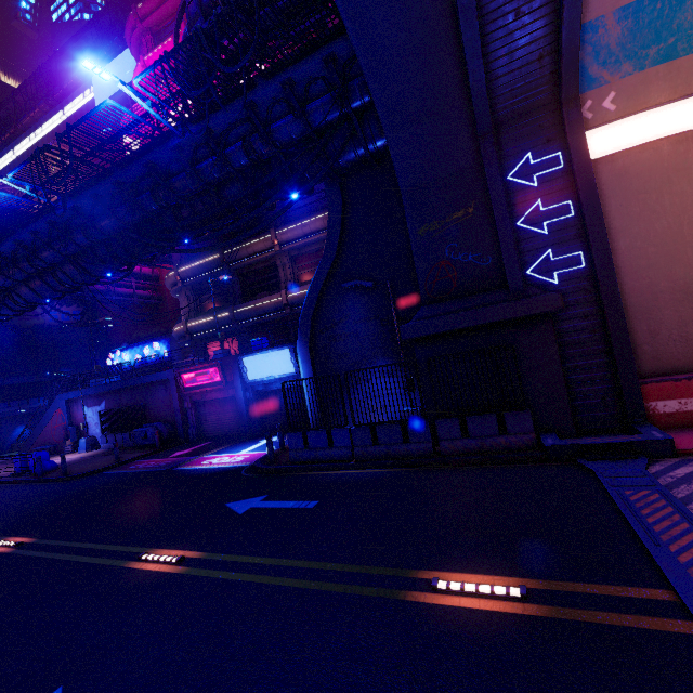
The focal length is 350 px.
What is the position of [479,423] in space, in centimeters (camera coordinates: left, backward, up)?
(-368, -962, -215)

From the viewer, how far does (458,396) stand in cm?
1056

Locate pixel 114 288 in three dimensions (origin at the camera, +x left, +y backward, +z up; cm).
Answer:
(2453, -3659, 612)

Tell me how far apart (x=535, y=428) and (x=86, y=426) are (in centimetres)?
2979

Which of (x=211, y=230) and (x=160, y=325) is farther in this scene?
(x=160, y=325)

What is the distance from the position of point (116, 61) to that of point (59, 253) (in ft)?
130

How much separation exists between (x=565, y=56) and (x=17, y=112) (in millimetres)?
71450

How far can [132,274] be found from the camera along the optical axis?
39094 mm

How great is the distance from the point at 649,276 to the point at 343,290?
34.3 ft

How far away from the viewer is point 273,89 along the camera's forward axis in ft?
36.3

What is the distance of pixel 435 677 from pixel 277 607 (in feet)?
8.01

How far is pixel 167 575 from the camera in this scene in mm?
6457

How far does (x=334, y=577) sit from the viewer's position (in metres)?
5.48

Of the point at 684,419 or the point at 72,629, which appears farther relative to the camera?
the point at 684,419

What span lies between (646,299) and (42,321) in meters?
55.6

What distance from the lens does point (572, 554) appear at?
5000 mm

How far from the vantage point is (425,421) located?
1012 centimetres

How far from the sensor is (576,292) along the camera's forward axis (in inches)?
377

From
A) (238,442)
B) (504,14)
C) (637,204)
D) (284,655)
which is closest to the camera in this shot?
(284,655)

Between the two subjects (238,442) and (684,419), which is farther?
(238,442)

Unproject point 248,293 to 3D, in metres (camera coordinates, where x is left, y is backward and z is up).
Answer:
(7.90, -27.92, 4.23)

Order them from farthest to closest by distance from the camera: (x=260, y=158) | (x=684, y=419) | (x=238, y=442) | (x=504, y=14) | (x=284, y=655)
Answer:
(x=238, y=442) > (x=260, y=158) > (x=684, y=419) > (x=504, y=14) > (x=284, y=655)

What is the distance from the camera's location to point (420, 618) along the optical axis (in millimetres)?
4324
